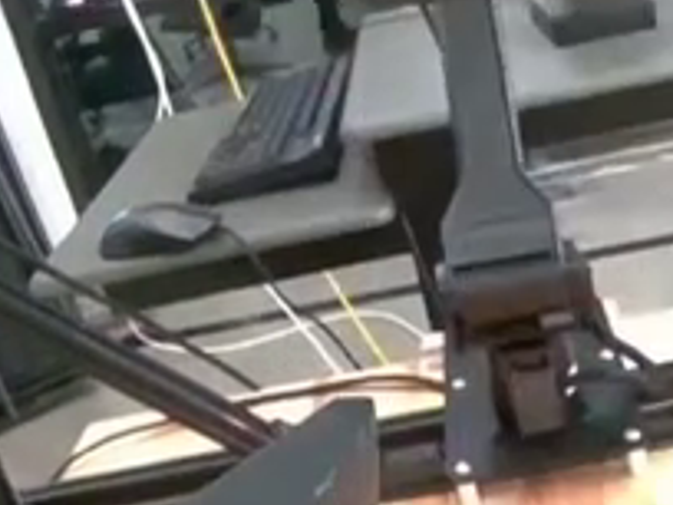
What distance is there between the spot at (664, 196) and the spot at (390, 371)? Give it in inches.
102.1 inches
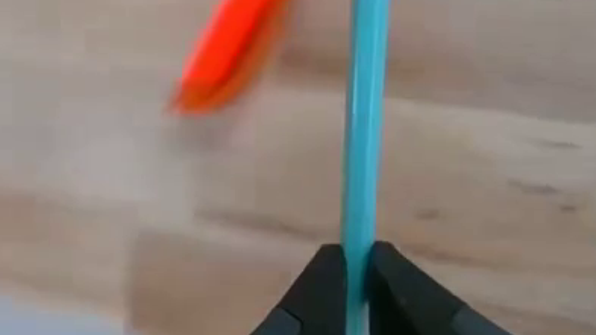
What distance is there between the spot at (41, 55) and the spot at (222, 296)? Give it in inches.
4.1 inches
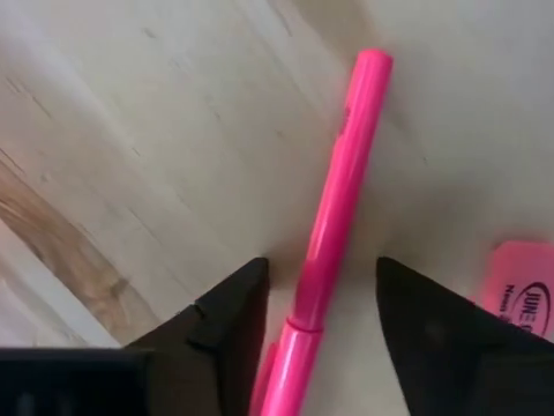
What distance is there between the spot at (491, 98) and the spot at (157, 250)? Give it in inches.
3.7 inches
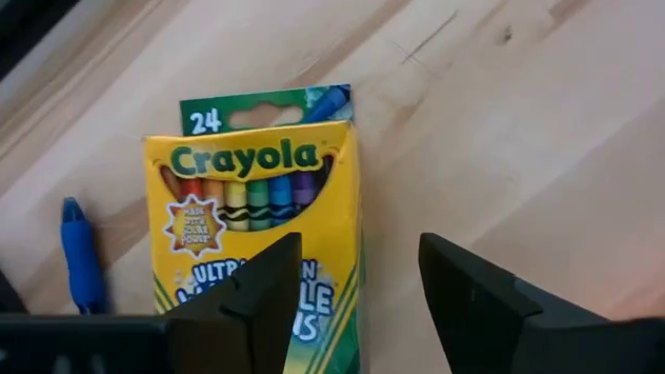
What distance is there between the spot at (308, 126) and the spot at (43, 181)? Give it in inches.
5.0 inches
